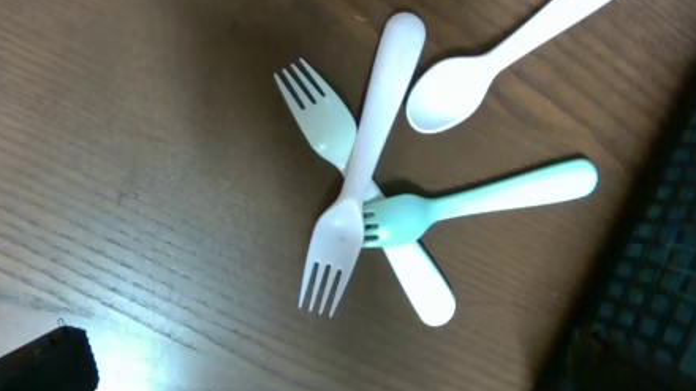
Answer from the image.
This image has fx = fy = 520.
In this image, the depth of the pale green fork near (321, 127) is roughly 259 mm.
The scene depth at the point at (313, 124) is 258 mm.
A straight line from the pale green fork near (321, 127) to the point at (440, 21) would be 90 mm long.
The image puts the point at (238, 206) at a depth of 258 mm.
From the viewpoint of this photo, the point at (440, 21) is 278 mm away.
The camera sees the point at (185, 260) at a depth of 254 mm.
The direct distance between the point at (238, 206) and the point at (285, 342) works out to 76 mm.
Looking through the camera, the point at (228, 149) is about 255 mm away.
